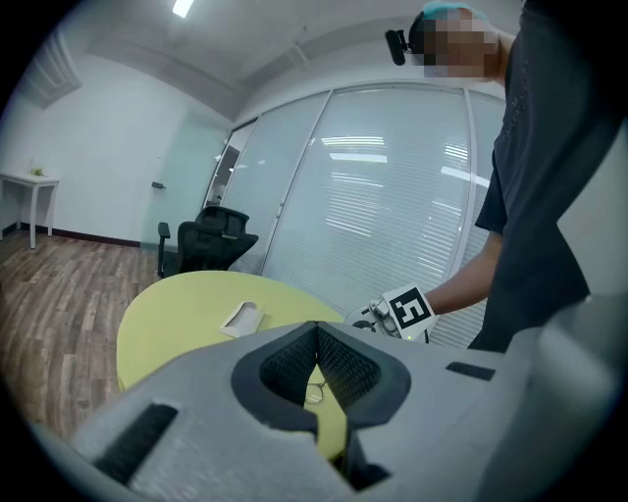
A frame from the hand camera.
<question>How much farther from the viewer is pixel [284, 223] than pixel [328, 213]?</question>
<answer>174 mm</answer>
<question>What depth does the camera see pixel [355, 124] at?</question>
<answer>835 mm</answer>
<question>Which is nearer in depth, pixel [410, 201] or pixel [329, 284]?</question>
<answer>Pixel [410, 201]</answer>
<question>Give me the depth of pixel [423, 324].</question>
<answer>181 mm</answer>
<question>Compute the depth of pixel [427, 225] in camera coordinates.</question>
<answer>599 mm</answer>
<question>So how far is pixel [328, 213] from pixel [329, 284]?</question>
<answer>425 mm</answer>
